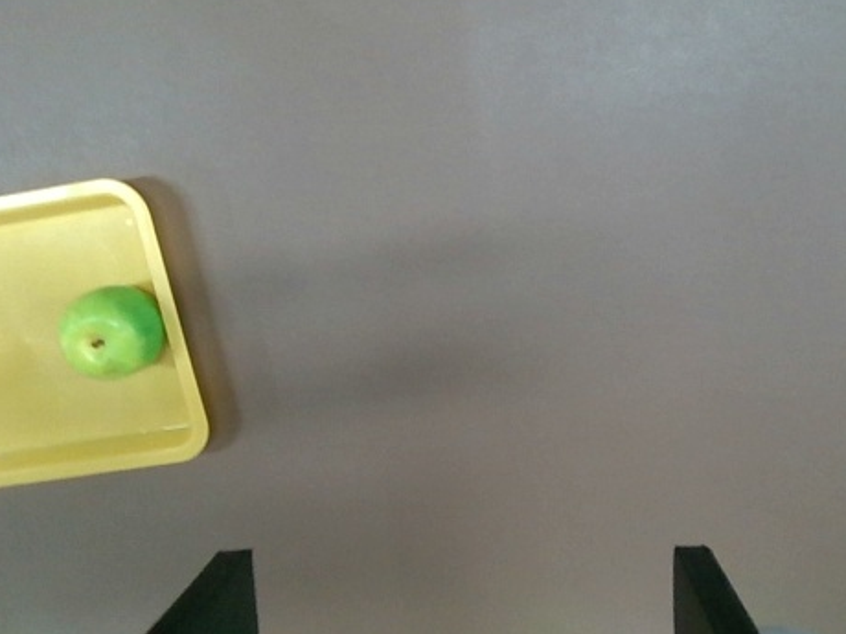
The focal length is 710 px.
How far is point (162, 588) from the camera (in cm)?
73.9
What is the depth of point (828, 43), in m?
0.570
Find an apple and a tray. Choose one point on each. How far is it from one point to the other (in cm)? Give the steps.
Apple: pixel (113, 328), depth ~ 60.7 cm
Tray: pixel (6, 261), depth ~ 65.7 cm
Gap in the image plane ~ 14.2 cm
Depth gap = 65.7 - 60.7 = 5.0 cm
Distance = sqrt(gap in the image plane**2 + depth gap**2) = sqrt(14.2**2 + 5.0**2) = 15.1 cm
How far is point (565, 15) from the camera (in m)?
0.577
